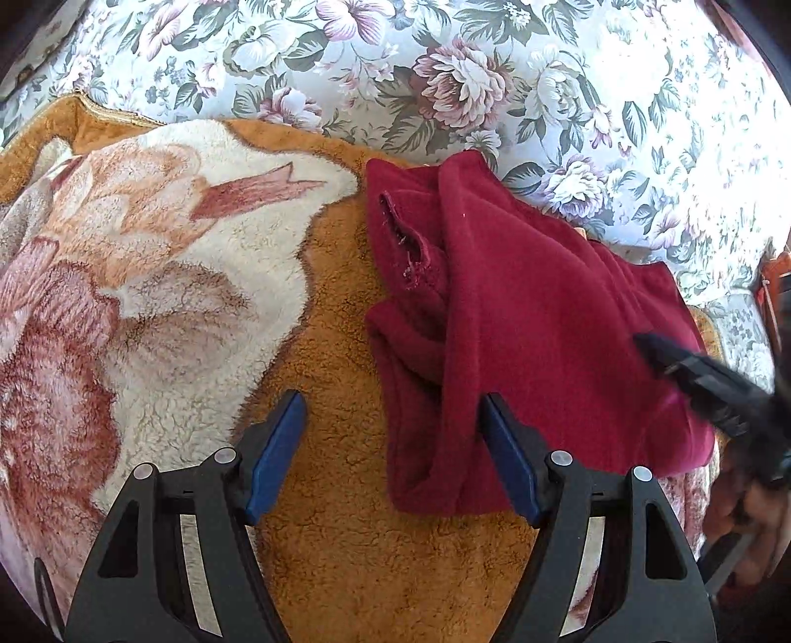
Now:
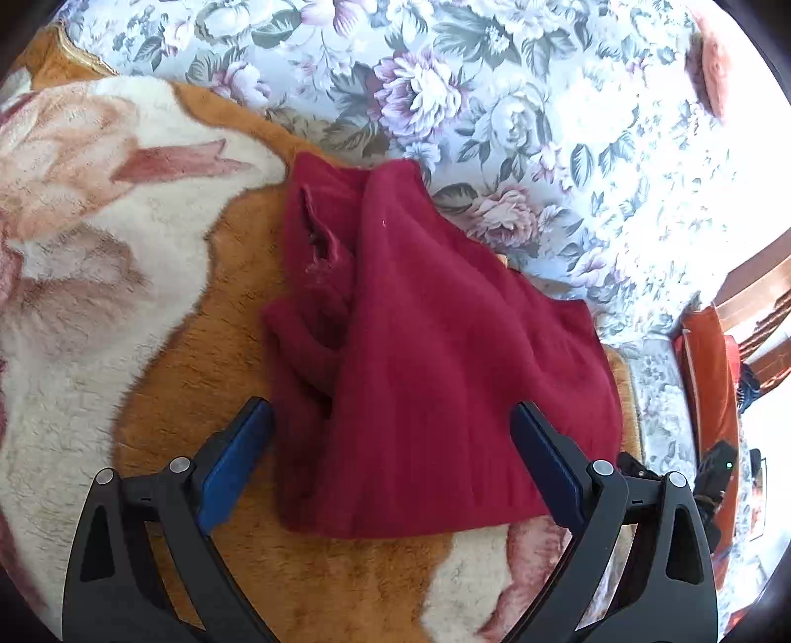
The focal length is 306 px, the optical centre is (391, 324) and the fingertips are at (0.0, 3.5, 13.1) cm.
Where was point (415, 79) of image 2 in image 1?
[455, 70]
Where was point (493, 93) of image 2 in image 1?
[532, 68]
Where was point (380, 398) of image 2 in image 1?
[487, 377]
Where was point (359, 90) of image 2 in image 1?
[406, 91]
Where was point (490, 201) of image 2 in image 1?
[557, 175]
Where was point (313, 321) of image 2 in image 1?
[415, 317]
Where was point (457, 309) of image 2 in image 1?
[547, 285]
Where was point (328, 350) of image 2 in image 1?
[432, 343]
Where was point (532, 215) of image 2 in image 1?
[599, 183]
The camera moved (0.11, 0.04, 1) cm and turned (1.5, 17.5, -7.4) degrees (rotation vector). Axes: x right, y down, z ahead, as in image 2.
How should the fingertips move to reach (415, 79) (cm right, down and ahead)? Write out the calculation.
In image 1: (455, 70)
Lens distortion: too large to triangulate
Depth by eye ≈ 18.8 cm
Right of the camera ≈ 1.9 cm
Down from the camera ≈ -19.8 cm
Offset = (right, down, depth) - fingertips = (1.9, -19.8, 18.8) - (0.0, 3.5, 13.1) = (1.9, -23.3, 5.7) cm
Between the fingers? no
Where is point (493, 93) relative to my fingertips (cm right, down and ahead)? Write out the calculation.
In image 1: (532, 68)
Lens distortion: too large to triangulate
Depth by eye ≈ 20.0 cm
Right of the camera ≈ 8.9 cm
Down from the camera ≈ -20.3 cm
Offset = (right, down, depth) - fingertips = (8.9, -20.3, 20.0) - (0.0, 3.5, 13.1) = (8.9, -23.8, 6.9) cm
Between the fingers? no
